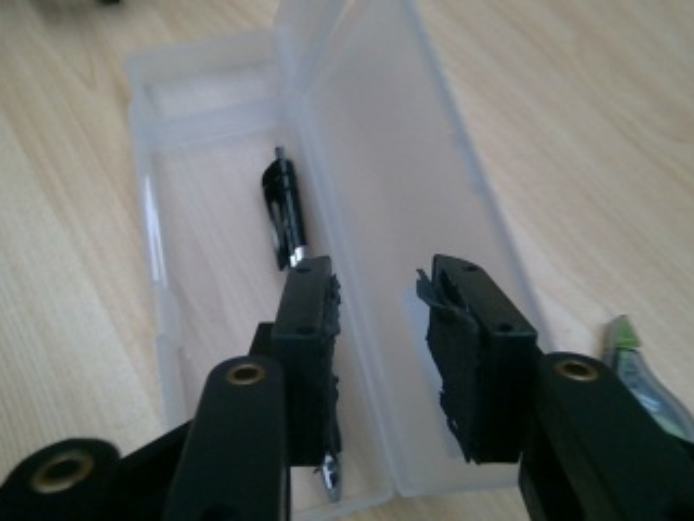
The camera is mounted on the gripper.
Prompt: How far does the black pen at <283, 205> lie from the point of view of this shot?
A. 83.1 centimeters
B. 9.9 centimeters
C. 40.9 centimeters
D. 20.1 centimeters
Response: D

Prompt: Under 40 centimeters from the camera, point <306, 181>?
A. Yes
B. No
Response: A

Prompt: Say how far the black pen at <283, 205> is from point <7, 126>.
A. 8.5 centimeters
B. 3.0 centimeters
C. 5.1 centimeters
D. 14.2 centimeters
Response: D

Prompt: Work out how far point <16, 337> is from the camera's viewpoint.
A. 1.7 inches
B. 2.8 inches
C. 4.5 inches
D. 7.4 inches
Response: D

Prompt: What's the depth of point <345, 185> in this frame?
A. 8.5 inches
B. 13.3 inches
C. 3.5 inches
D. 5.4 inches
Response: A

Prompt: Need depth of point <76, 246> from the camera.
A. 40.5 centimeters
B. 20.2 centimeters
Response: B

